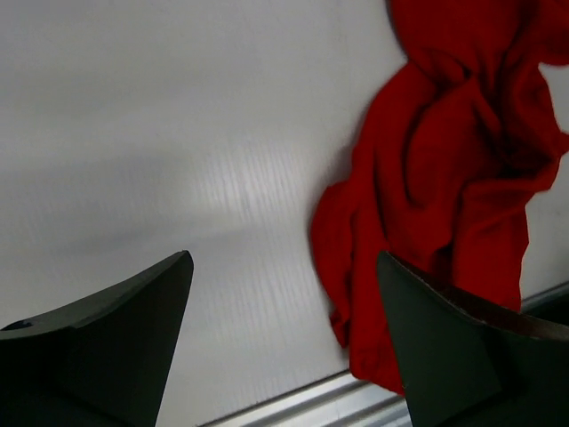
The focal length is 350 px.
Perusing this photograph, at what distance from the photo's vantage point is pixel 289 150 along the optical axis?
0.278m

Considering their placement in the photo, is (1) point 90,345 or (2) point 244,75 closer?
(1) point 90,345

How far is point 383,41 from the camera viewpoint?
0.298 m

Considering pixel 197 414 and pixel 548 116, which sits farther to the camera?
pixel 548 116

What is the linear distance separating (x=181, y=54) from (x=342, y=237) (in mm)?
179

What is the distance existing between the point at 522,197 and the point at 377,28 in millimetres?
201

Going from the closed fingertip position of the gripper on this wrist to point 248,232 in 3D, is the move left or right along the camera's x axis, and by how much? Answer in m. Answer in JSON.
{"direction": "left", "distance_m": 0.028}

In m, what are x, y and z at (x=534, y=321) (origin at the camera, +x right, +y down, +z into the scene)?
(0.055, 0.022, 0.076)

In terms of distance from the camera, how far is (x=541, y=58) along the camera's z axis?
1.060 feet

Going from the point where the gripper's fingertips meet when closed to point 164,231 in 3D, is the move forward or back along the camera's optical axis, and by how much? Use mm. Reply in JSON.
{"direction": "forward", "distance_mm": 103}

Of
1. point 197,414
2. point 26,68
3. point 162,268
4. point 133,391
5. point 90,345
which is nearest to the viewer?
point 90,345

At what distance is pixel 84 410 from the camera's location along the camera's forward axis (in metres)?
0.074

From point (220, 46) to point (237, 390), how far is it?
265 millimetres

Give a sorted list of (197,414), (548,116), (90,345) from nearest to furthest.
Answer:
(90,345) → (197,414) → (548,116)

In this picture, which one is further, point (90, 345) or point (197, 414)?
point (197, 414)

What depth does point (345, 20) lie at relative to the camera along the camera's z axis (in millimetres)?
286

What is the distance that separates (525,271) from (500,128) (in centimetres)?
16.0

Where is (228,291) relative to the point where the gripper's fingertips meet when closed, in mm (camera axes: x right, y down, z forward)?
(-43, 39, 121)

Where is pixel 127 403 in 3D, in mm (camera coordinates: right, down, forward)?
(-42, 49, 92)

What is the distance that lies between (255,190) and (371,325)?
0.148 meters

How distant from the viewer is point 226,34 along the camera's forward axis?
0.844ft

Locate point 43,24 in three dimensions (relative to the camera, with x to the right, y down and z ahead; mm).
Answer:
(-156, -125, 221)

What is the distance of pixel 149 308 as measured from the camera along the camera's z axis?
0.348 ft

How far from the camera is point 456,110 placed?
30.6 centimetres

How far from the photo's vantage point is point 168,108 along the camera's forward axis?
0.248 m

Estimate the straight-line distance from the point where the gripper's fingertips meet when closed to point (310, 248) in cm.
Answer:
14.1

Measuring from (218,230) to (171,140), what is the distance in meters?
0.074
